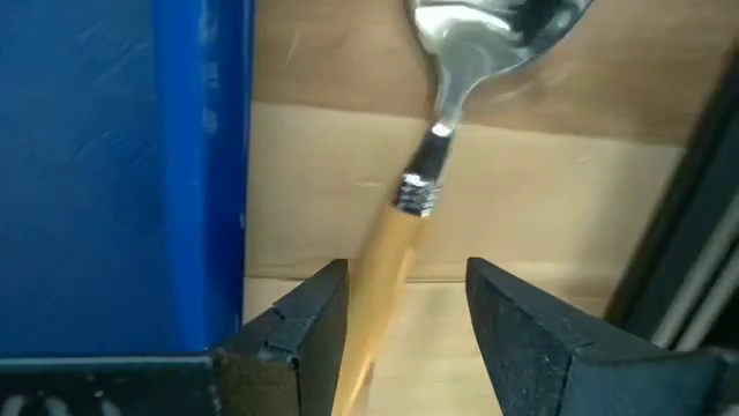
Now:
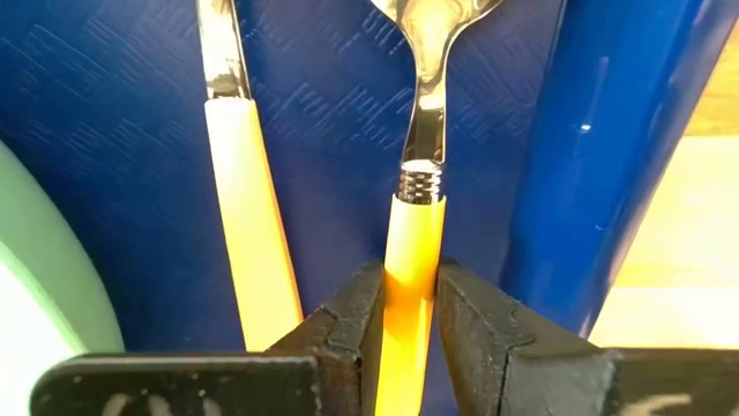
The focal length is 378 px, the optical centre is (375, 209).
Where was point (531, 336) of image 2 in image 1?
on the gripper
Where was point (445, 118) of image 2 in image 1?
moved
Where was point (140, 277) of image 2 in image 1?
out of view
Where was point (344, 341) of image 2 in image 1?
on the gripper
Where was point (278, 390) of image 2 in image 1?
on the gripper
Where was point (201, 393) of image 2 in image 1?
on the gripper
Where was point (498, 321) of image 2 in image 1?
on the gripper
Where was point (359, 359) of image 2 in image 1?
on the gripper
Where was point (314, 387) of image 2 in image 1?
on the gripper
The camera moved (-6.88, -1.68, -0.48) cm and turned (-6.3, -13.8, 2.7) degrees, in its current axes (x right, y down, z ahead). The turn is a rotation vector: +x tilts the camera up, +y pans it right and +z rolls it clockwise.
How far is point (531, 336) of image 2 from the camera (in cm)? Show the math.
Same point in image 1: it moves with the camera, so can't triangulate
Estimated depth ~ 6.3 cm
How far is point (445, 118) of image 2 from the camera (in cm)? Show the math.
Same point in image 1: it moved, so can't triangulate
Estimated depth ~ 9.1 cm
